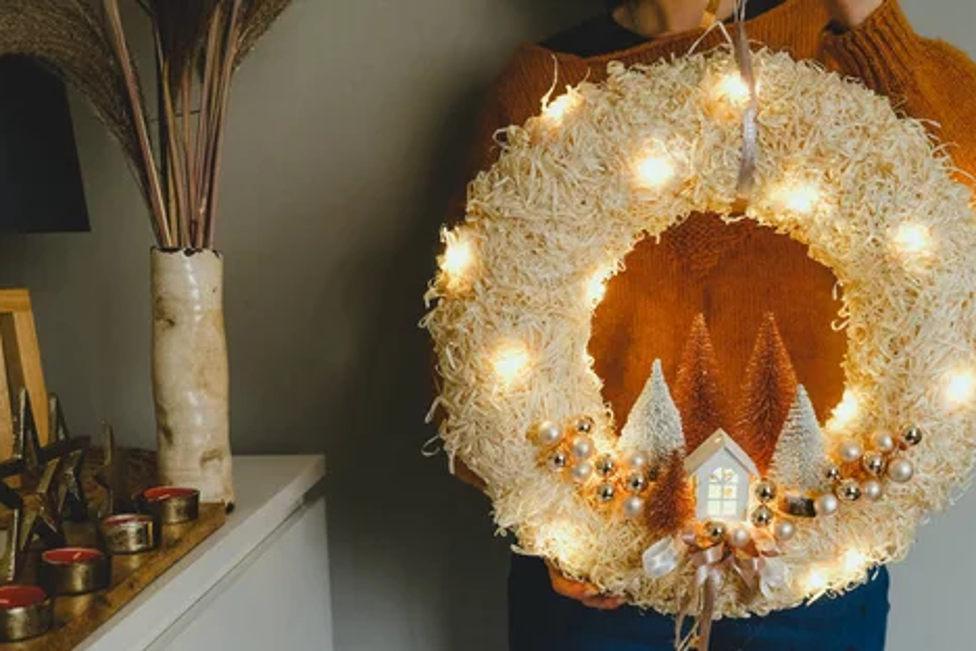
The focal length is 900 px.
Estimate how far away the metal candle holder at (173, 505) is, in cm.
88.9
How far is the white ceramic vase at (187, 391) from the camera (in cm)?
96.9
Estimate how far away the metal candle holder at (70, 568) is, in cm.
73.0
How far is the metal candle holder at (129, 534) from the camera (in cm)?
81.9
